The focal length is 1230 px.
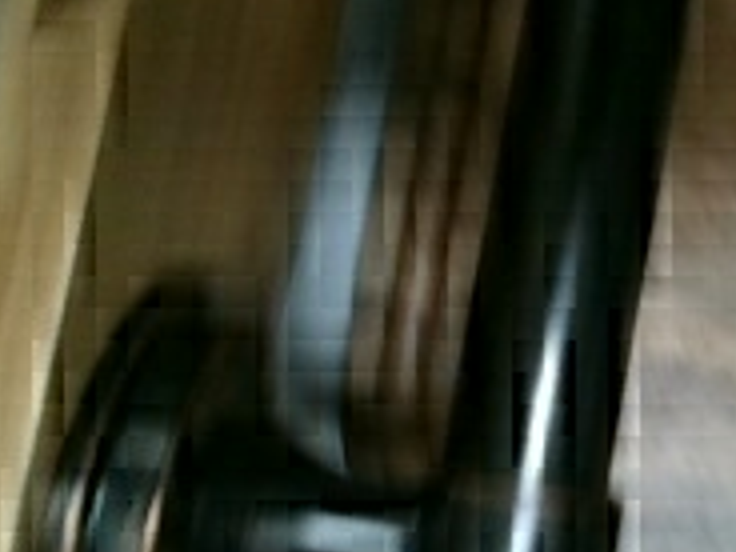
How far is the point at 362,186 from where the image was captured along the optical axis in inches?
8.95

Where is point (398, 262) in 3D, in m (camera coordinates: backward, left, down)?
(-0.225, -0.005, -0.003)

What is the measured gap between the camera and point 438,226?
8.85 inches

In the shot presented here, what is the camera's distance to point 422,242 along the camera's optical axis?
0.738ft

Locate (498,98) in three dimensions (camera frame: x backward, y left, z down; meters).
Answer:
(-0.224, -0.023, -0.033)

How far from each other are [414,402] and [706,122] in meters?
0.073

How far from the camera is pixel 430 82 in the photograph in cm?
22.6

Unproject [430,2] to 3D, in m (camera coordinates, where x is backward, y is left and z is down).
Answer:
(-0.227, -0.011, -0.050)

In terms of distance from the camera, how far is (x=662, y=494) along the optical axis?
0.709ft

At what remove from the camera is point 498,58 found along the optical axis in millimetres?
224

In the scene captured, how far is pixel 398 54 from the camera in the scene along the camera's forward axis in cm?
22.7

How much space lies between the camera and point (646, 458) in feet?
0.712

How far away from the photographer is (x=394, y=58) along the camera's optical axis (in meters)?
0.228

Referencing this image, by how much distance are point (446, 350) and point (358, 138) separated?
42mm
